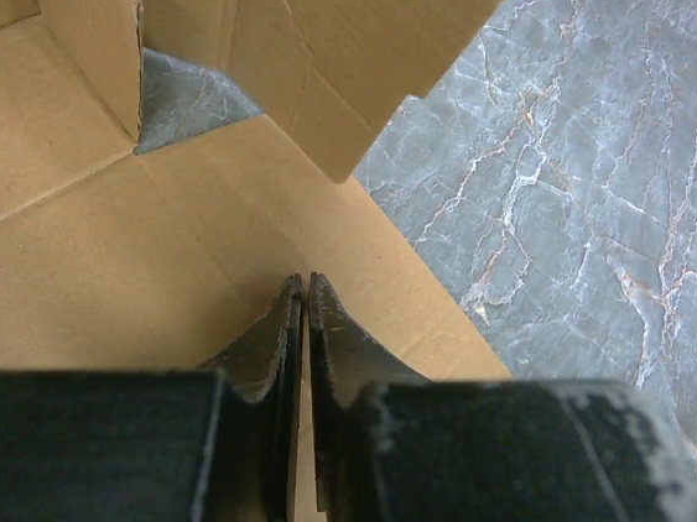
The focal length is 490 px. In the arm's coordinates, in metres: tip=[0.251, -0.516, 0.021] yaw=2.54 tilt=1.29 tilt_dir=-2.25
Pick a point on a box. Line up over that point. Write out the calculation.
Box: pixel (63, 250)
Where the gripper would land: (298, 296)
Offset right in the picture: about -0.071 m
Offset up in the picture: about 0.008 m
Picture right, in the arm's axes = (cos(yaw), sin(yaw)) = (cos(2.54), sin(2.54)) = (-0.824, 0.566)
Picture up, in the arm's axes = (-sin(yaw), cos(yaw)) = (-0.566, -0.824)
Move = offset right * picture right + offset up * picture up = -0.071 * (-0.824, 0.566) + 0.008 * (-0.566, -0.824) = (0.054, -0.047) m
Target = tip + move = (0.251, -0.516) + (0.054, -0.047) = (0.305, -0.563) m
Length of the move = sqrt(0.054^2 + (-0.047)^2) = 0.072 m
Lined up already (within 0.02 m)? 0.072 >= 0.02, so no
